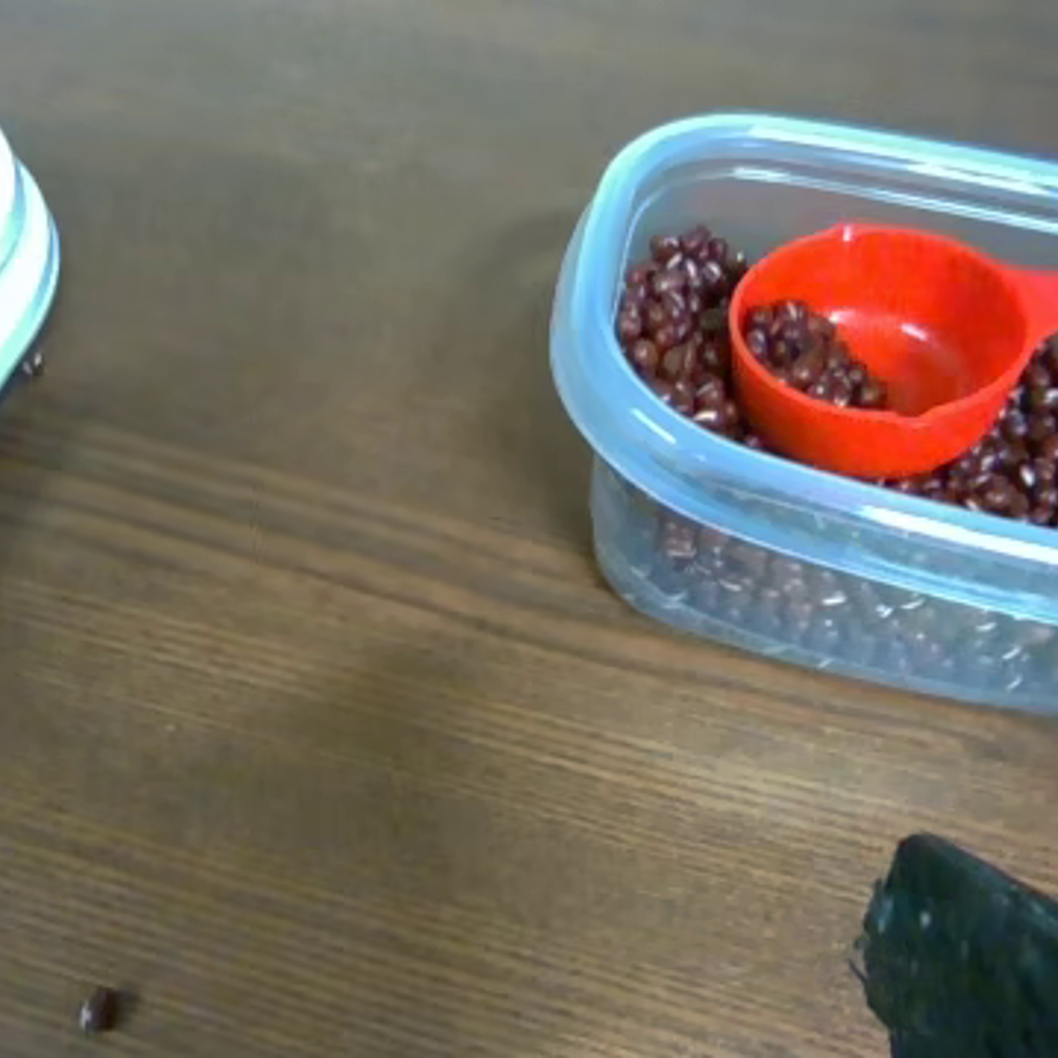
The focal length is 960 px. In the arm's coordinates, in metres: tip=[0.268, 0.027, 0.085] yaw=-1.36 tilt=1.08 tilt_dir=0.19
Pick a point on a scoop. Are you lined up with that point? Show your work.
Scoop: pixel (944, 318)
Where the gripper would land if lowered straight down: (408, 1040)
Gap right in the picture ~ 0.115 m
Gap up in the picture ~ 0.136 m
Picture right, in the arm's axes = (cos(yaw), sin(yaw)) = (cos(-1.36), sin(-1.36)) = (0.209, -0.978)
Picture up, in the arm's axes = (-sin(yaw), cos(yaw)) = (0.978, 0.209)
Move = gap right * picture right + gap up * picture up = 0.115 * (0.209, -0.978) + 0.136 * (0.978, 0.209) = (0.157, -0.084) m
Target = tip + move = (0.268, 0.027) + (0.157, -0.084) = (0.425, -0.057) m
Length of the move = sqrt(0.157**2 + (-0.084)**2) = 0.178 m
Lined up (within 0.02 m)? 0.178 >= 0.02, so no
